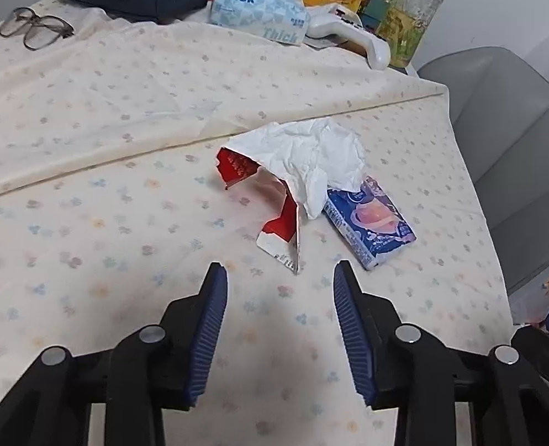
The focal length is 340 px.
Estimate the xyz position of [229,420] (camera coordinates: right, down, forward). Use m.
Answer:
(-0.023, 0.104, 0.155)

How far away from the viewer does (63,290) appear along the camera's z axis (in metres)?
0.163

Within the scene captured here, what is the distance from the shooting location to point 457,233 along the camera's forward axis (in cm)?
30.7

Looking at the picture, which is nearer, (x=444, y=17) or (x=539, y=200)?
(x=539, y=200)

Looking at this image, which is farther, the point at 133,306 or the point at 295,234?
the point at 295,234

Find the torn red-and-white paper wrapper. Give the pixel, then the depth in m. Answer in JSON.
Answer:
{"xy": [286, 222], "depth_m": 0.241}

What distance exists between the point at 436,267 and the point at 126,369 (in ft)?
0.873

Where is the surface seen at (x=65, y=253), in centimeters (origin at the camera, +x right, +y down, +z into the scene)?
(-12.5, 2.1, 17.7)

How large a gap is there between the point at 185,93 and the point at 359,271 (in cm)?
22.4

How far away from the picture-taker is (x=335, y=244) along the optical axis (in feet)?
0.816

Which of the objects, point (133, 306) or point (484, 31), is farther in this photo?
point (484, 31)

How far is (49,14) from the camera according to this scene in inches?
13.04

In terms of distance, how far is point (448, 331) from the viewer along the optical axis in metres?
0.230

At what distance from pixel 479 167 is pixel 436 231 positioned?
0.419 metres

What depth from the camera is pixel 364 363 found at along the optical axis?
7.9 centimetres

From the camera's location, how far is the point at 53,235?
7.07 inches

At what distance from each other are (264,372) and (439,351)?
0.126 m

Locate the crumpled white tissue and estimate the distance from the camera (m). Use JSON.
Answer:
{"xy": [311, 152], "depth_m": 0.248}

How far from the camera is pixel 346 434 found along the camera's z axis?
0.165 meters
